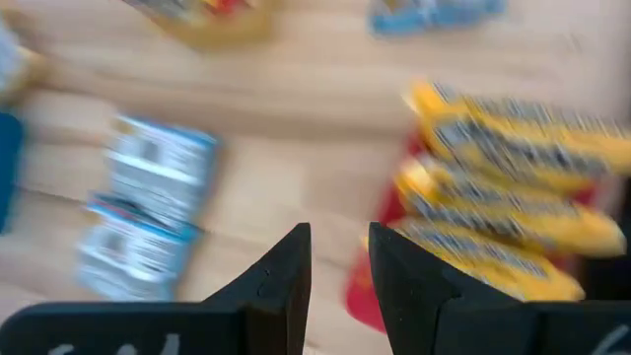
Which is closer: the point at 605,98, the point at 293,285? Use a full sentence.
Of the point at 605,98 and the point at 293,285, the camera is closer to the point at 293,285.
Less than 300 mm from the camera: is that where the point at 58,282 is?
no
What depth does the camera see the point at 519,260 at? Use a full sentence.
By my estimate, the point at 519,260 is 202 mm from the camera.
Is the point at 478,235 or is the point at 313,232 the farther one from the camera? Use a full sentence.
Looking at the point at 478,235 and the point at 313,232, the one further back is the point at 313,232.
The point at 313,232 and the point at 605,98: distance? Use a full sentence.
The point at 605,98 lies at a distance from the point at 313,232 of about 282 mm.
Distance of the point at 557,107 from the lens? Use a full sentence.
Seen from the camera, the point at 557,107 lies at a depth of 274 mm.
